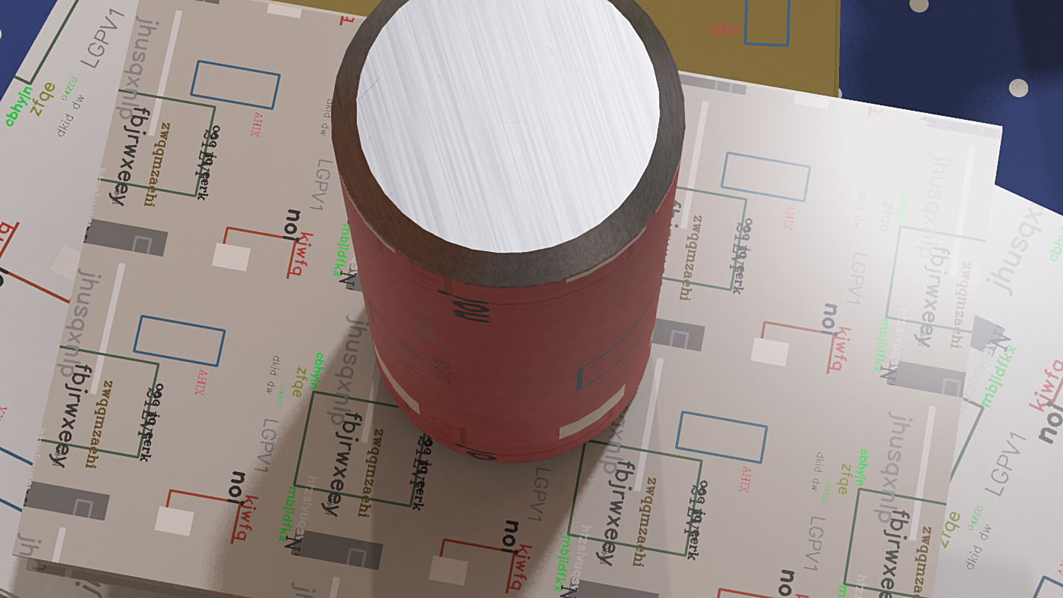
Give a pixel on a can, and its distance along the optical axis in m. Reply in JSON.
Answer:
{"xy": [509, 211], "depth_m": 0.450}

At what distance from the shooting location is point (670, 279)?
58.6cm

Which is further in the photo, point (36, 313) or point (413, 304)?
point (36, 313)

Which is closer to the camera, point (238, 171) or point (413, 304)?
point (413, 304)

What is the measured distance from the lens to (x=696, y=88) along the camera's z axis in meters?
0.596

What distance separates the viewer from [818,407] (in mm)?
579

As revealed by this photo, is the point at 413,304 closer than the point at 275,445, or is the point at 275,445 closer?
the point at 413,304

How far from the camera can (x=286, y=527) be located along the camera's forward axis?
0.573 meters

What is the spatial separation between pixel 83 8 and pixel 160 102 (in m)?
0.067

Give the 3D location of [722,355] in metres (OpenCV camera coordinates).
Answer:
(0.036, 0.011, 0.582)

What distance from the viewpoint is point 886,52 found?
2.187 ft

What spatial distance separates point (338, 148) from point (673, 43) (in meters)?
0.173

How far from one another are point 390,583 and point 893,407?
0.330 ft

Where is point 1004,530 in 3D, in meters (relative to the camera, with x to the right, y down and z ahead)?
(0.096, 0.047, 0.624)

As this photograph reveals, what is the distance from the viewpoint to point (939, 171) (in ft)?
1.941

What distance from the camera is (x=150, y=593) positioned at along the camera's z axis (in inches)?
24.45

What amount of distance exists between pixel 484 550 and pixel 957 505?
11.0 cm

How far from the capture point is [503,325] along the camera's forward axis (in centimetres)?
47.3
